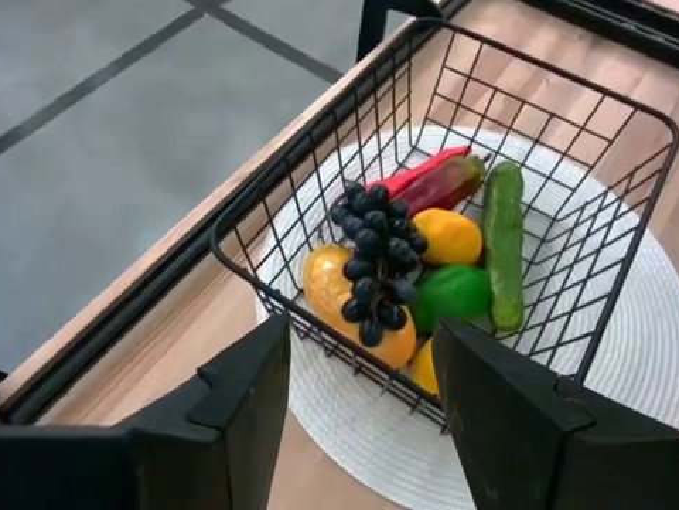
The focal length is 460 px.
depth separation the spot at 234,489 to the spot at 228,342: 31 centimetres
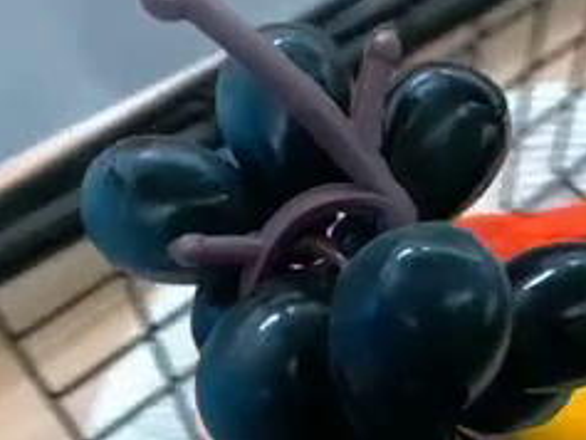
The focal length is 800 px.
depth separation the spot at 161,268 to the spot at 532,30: 23 centimetres
